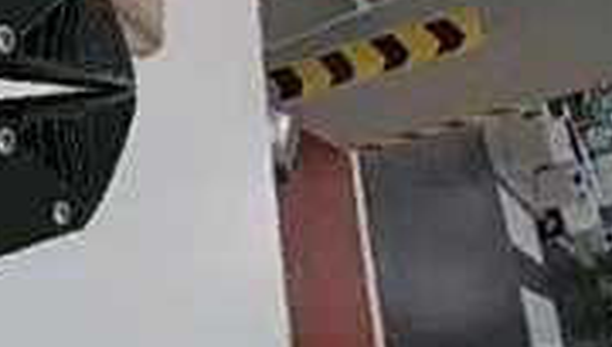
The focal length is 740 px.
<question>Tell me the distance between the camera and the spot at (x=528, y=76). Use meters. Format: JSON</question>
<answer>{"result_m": 2.59}</answer>
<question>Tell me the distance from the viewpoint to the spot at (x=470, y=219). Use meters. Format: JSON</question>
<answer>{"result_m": 5.38}</answer>
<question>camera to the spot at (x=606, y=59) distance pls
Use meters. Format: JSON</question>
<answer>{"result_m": 2.53}</answer>
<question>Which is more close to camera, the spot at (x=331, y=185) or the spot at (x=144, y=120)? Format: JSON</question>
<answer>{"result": "spot at (x=144, y=120)"}</answer>
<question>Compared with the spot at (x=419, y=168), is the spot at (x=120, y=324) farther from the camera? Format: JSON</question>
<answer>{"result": false}</answer>
